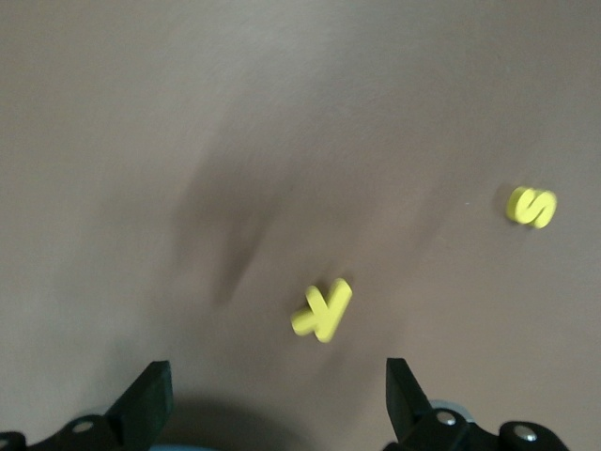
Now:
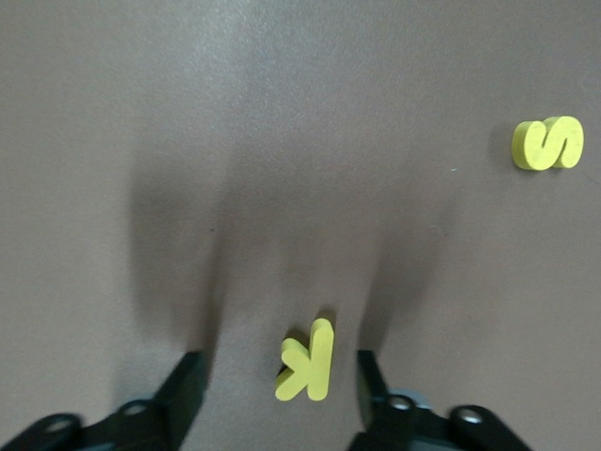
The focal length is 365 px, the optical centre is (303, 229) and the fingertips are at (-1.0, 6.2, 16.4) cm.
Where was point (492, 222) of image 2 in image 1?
[480, 249]
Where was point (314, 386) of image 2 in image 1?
[323, 329]
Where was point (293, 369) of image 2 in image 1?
[313, 310]
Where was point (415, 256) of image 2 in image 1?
[423, 255]
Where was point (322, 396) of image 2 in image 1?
[327, 338]
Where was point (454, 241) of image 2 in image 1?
[452, 253]
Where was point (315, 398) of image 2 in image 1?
[321, 338]
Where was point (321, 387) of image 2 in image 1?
[328, 331]
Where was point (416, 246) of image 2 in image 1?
[425, 248]
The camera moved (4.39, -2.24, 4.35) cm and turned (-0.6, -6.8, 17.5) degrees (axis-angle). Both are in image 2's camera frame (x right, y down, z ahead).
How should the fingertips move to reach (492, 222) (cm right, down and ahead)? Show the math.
Same point in image 1: (480, 249)
Lens distortion: small
Corrected for the turn = (480, 249) rotated by (0.6, 6.8, -17.5) degrees = (533, 182)
Disparity in x = 533 - 492 = 41 px
Pixels from centre = 533 - 303 = 230 px
Depth = (focal length × move right - pixels from centre × move ahead) / disparity = (365 × 4.39 - 230 × 4.35) / 41 = (1602.35 - 1000.5) / 41 = 601.85 / 41 = 14.7 cm
Right of the camera = (x - centre x) × depth / focal length = (492 - 303) × 14.7 / 365 = 7.6 cm
Down from the camera = (y - centre y) × depth / focal length = (222 - 229) × 14.7 / 365 = -0.3 cm
Offset = (right, down, depth) - fingertips = (7.6, -0.3, 14.7) - (-1.0, 6.2, 16.4) = (8.6, -6.5, -1.7) cm
Would the fingertips close on that exact spot? no
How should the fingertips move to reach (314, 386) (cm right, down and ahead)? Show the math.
Same point in image 1: (323, 329)
Lens distortion: small
Corrected for the turn = (323, 329) rotated by (0.6, 6.8, -17.5) degrees = (395, 309)
Disparity in x = 395 - 314 = 81 px
Pixels from centre = 395 - 303 = 92 px
Depth = (focal length × move right - pixels from centre × move ahead) / disparity = (365 × 4.39 - 92 × 4.35) / 81 = (1602.35 - 400.2) / 81 = 1202.15 / 81 = 14.8 cm
Right of the camera = (x - centre x) × depth / focal length = (314 - 303) × 14.8 / 365 = 0.4 cm
Down from the camera = (y - centre y) × depth / focal length = (386 - 229) × 14.8 / 365 = 6.4 cm
Offset = (right, down, depth) - fingertips = (0.4, 6.4, 14.8) - (-1.0, 6.2, 16.4) = (1.4, 0.2, -1.6) cm
Would the fingertips close on that exact spot? yes
